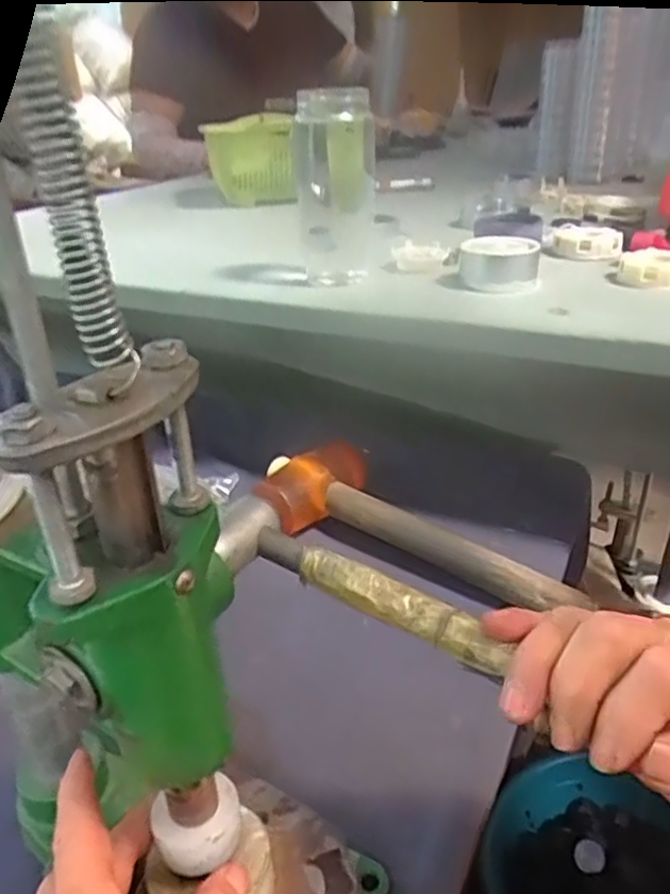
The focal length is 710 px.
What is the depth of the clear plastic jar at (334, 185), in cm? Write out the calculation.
Opposite edges: (334, 88), (334, 285)
Actual span ≈ 17.9 cm
Span in pixels = 285 − 88 = 197 px
Depth = focal length × actual span / span in pixels = 710 × 17.9 / 197 = 64.5 cm
